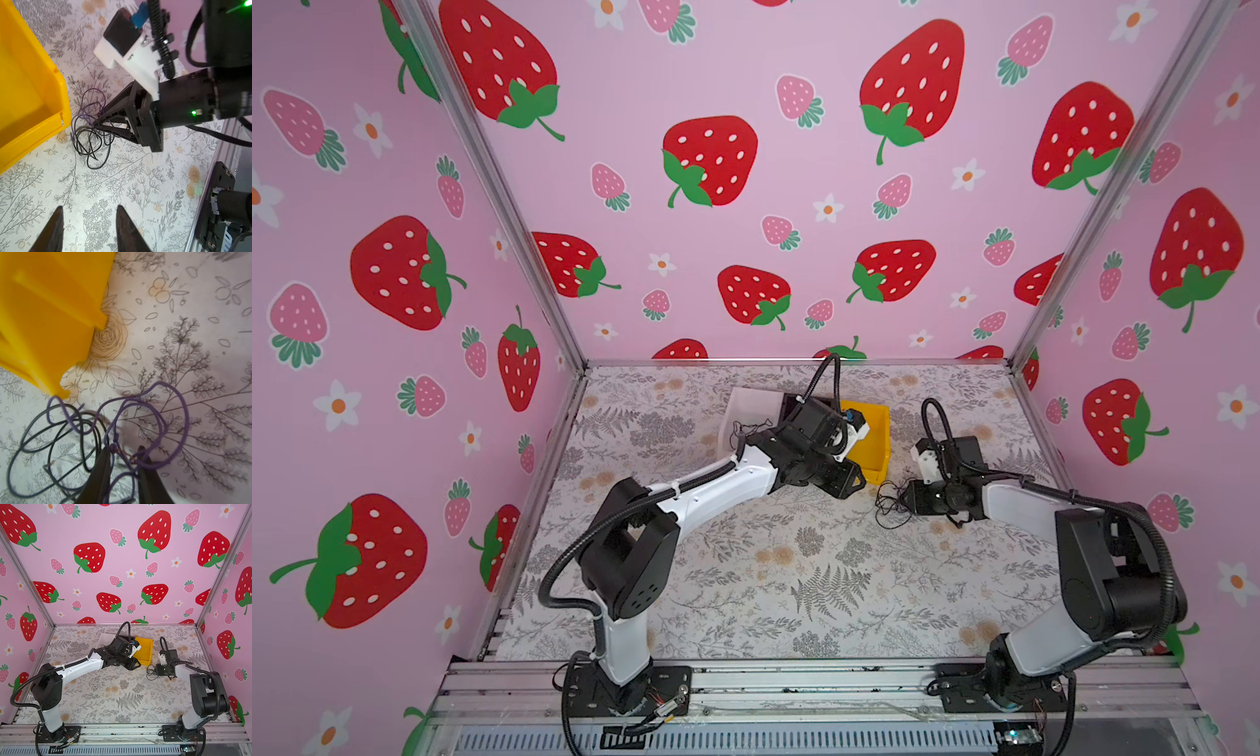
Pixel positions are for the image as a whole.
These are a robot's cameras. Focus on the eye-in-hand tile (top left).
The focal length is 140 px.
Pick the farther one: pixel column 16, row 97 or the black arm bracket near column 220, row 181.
The black arm bracket near column 220, row 181.

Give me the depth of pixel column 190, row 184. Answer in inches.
Around 14.0 inches.

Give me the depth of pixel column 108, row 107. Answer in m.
Around 0.210 meters.

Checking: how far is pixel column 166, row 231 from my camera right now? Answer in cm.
Around 28.6 centimeters.

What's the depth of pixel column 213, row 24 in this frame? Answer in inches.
Around 4.9 inches.

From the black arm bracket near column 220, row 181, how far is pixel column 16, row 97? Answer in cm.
Around 47.6 centimeters.

